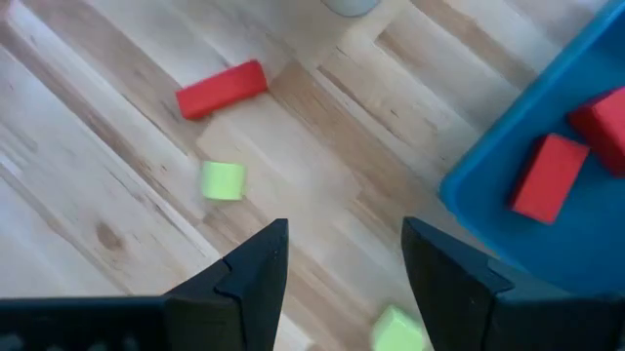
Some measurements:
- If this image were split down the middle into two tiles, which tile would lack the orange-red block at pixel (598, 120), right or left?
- left
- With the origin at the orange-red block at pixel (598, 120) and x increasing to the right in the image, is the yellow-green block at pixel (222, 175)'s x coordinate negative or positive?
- negative
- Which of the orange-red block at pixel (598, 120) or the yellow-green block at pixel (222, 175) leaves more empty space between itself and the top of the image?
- the yellow-green block
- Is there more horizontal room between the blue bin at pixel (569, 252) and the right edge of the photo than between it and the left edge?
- no
